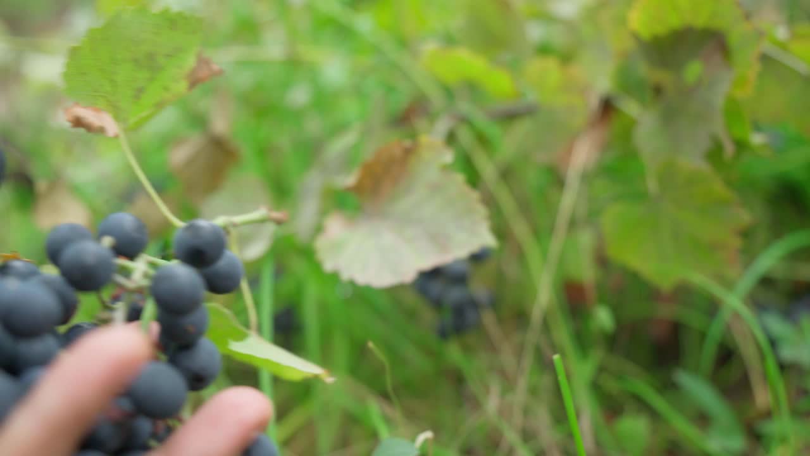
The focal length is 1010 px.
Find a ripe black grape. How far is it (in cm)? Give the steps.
Location: (159, 390)
Edges: (142, 414), (174, 367)
Apparent span = sqrt((174 - 142)^2 + (414 - 367)^2) = 57 px
Actual span ≈ 1.6 cm
Depth = focal length * actual span / apparent span = 1010 * 1.6 / 57 = 28.4 cm
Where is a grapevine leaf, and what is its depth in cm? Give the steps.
Location: (404, 216)
Edges: (321, 264), (464, 182)
Apparent span = sqrt((464 - 321)^2 + (264 - 182)^2) = 165 px
Actual span ≈ 7.1 cm
Depth = focal length * actual span / apparent span = 1010 * 7.1 / 165 = 43.5 cm
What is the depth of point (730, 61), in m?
0.46
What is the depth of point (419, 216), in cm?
44.1
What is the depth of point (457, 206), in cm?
43.6
